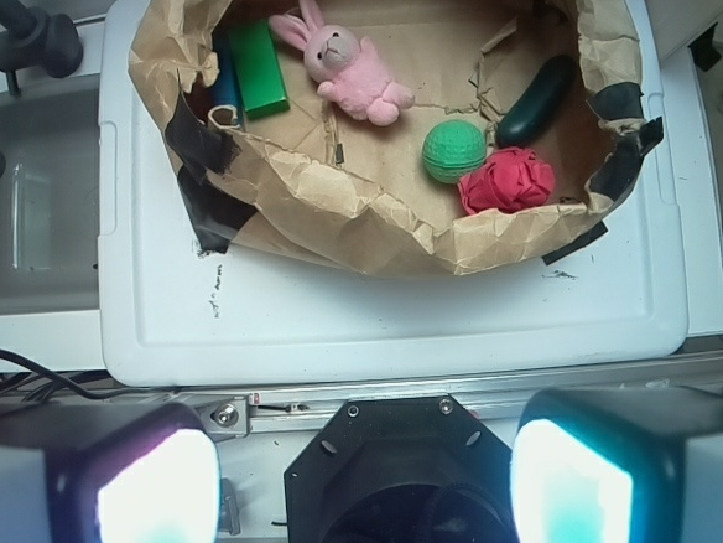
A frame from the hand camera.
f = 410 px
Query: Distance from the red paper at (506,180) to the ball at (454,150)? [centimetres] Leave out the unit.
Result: 3.8
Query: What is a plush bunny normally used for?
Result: It is normally used as a soft toy for children to play with or cuddle.
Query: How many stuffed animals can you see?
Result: I can see one stuffed animal.
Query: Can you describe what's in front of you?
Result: I see a torn brown paper bag or box with black tape on a white plastic lid, holding a pink plush bunny, a green textured ball, a crumpled red item, a dark green elongated object, a green box and something blue.
